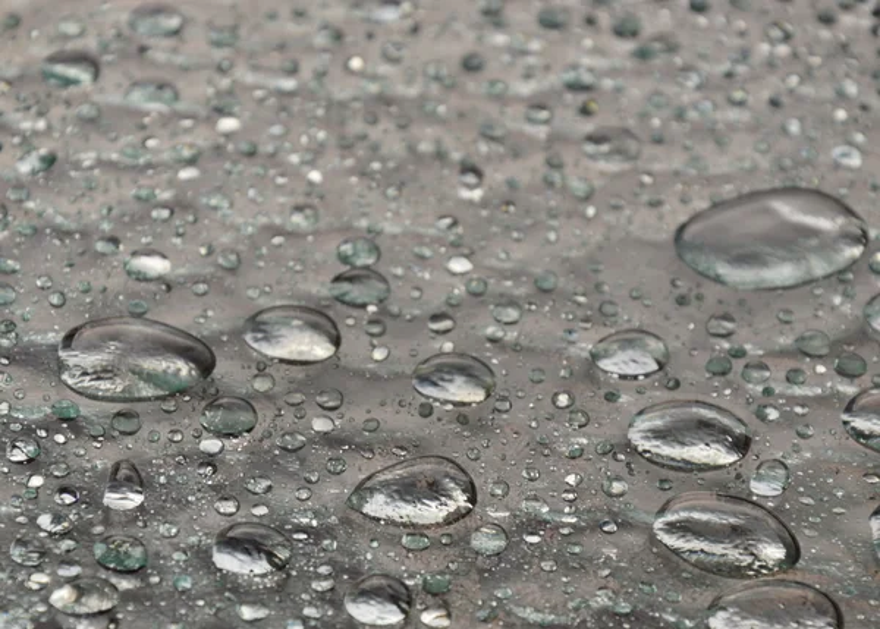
The estimate for the length of the flattened water bead at [772, 239] is 0.4 inches.
